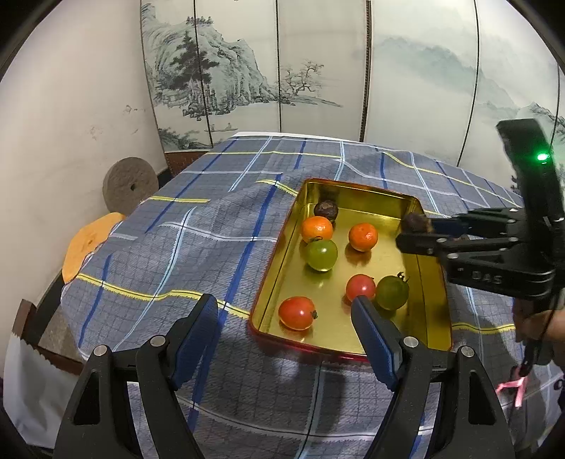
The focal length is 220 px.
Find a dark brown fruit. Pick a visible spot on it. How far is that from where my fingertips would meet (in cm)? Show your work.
Where the fingertips would meet: at (282, 295), depth ≈ 13.1 cm
Dark brown fruit: at (326, 209), depth ≈ 29.5 cm
Ahead = object depth - fingertip depth = 29.5 - 13.1 = 16.4 cm
Right of the fingertips ≈ 6.1 cm
Down from the fingertips ≈ -7.6 cm
Straight-line distance = sqrt(ahead^2 + right^2 + down^2) = sqrt(16.4^2 + 6.1^2 + (-7.6)^2) = 19.1 cm
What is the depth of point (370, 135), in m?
0.82
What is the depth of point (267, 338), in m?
0.15
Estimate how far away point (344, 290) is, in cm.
22.8
